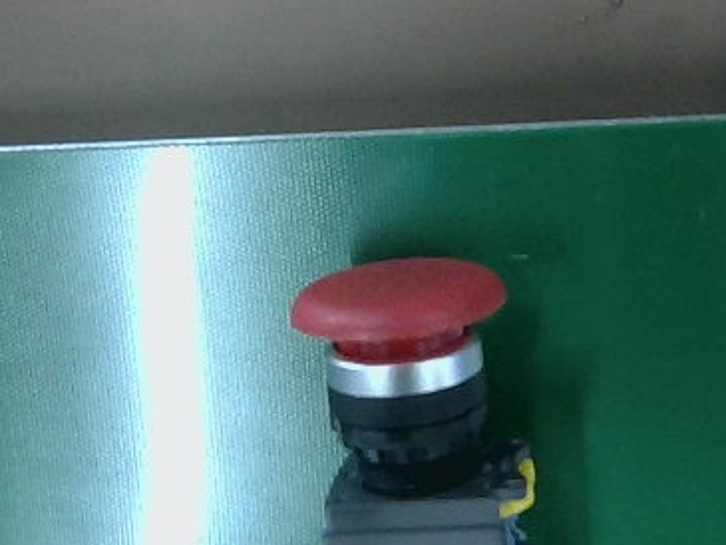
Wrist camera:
the spot at [86, 90] observed depth ... 27 centimeters
estimated depth of the spot at [364, 239] ... 19 centimeters
the spot at [118, 205] depth value ... 20 centimeters
the spot at [116, 185] observed depth ... 20 centimeters
camera-nearest of the spot at [275, 233] and the spot at [689, 84] ... the spot at [275, 233]
measured depth of the spot at [138, 233] ... 20 centimeters
